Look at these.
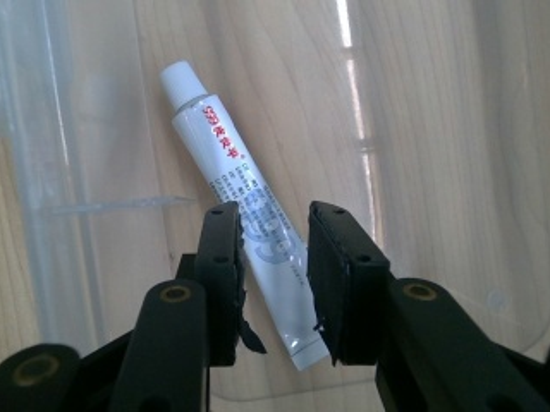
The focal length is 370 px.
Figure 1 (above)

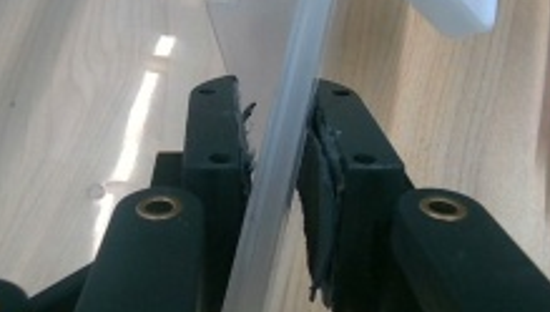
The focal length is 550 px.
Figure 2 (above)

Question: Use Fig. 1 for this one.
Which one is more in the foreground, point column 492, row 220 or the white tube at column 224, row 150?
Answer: The white tube at column 224, row 150

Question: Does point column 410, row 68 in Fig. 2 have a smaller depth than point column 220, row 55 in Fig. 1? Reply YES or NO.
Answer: NO

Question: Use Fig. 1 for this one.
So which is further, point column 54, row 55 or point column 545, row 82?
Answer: Point column 545, row 82

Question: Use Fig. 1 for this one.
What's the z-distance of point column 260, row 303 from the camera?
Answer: 0.167 metres

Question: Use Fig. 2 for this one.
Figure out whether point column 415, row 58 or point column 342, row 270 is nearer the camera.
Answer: Point column 342, row 270

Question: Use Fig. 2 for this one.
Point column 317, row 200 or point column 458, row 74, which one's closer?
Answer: Point column 317, row 200

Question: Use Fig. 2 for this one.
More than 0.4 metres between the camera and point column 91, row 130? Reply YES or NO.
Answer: NO

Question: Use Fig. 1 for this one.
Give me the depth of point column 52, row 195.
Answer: 0.154 metres

